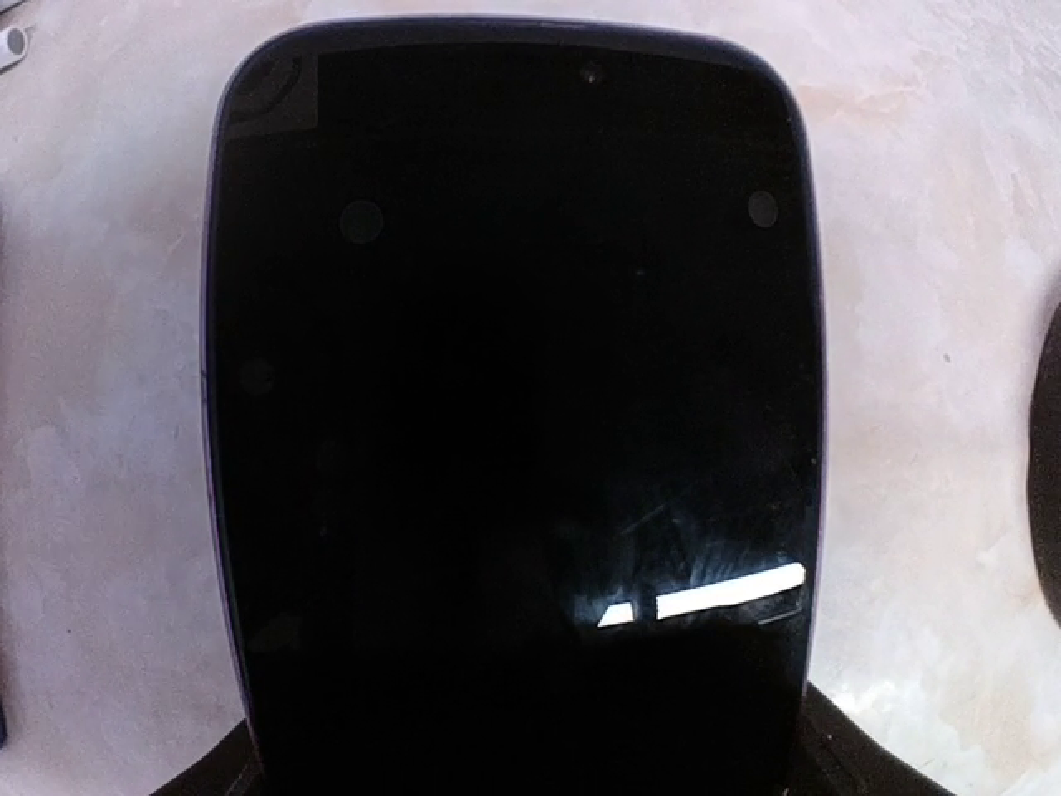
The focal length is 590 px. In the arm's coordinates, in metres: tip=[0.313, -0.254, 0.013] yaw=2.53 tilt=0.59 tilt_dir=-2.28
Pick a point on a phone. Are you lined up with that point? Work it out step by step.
Phone: pixel (516, 413)
Spot straight below the gripper: (539, 689)
Offset right in the image: about -0.004 m
Offset up in the image: about 0.045 m
Image right, in the arm's axes = (cos(yaw), sin(yaw)) = (cos(2.53), sin(2.53)) = (-0.819, 0.574)
Image up, in the arm's axes = (-sin(yaw), cos(yaw)) = (-0.574, -0.819)
Move = offset right * image right + offset up * image up = -0.004 * (-0.819, 0.574) + 0.045 * (-0.574, -0.819) = (-0.023, -0.039) m
Goal = tip + move = (0.313, -0.254) + (-0.023, -0.039) = (0.290, -0.293) m
Distance to move = sqrt((-0.023)^2 + (-0.039)^2) = 0.045 m
Lined up (within 0.02 m)? 0.045 >= 0.02, so no
